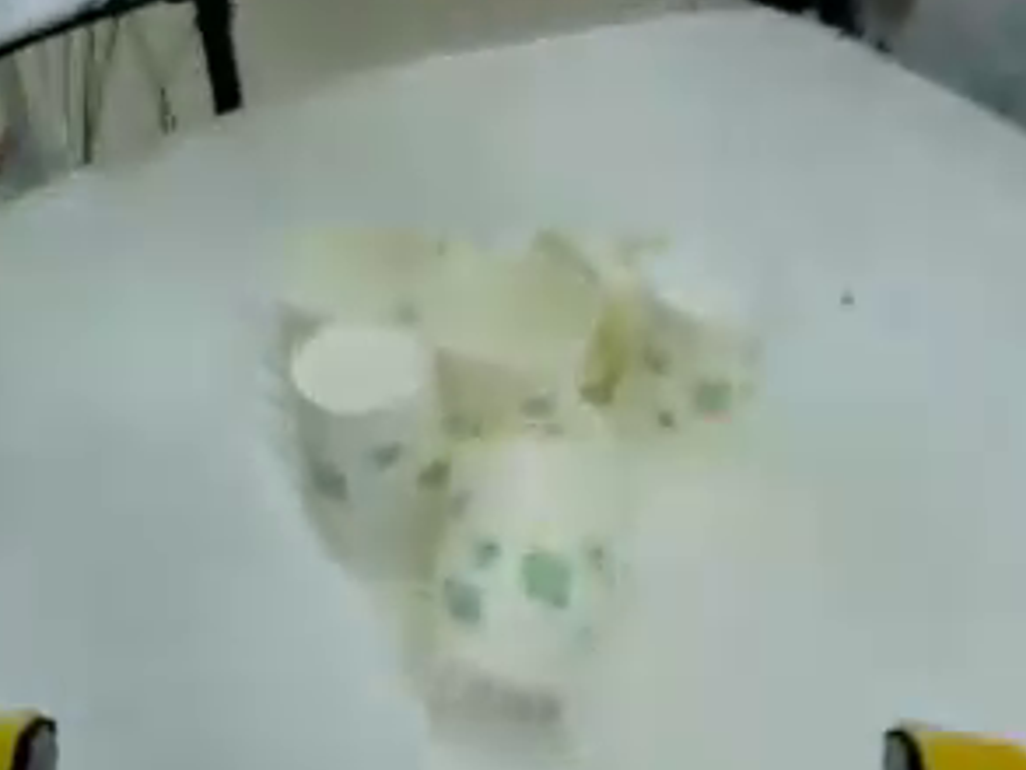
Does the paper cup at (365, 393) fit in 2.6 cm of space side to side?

No.

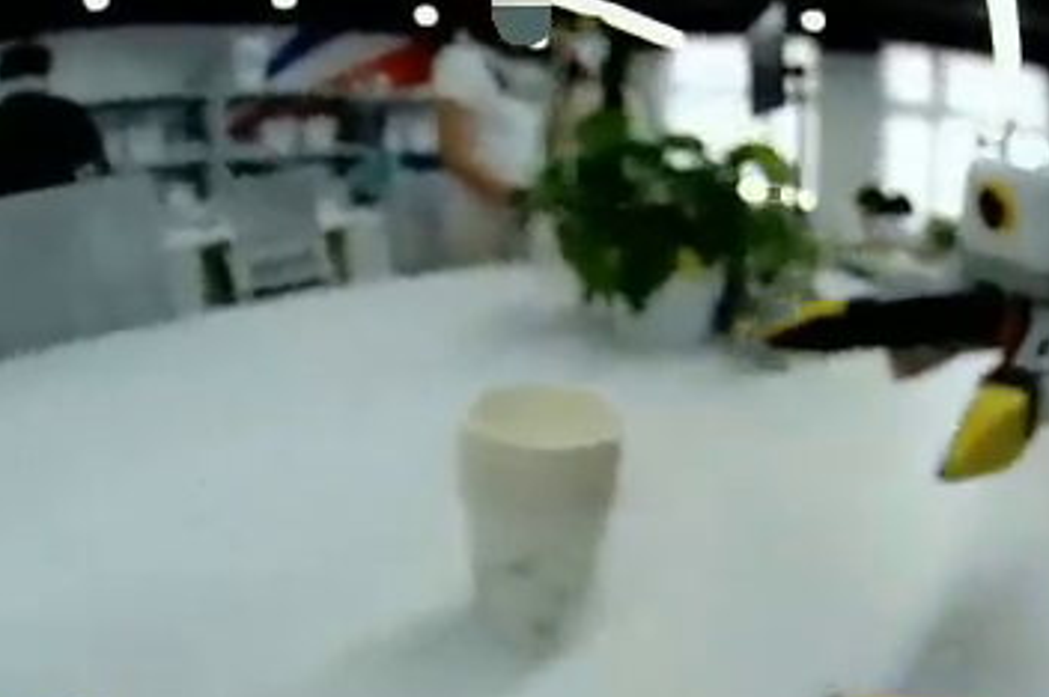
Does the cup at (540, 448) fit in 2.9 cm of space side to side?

No.

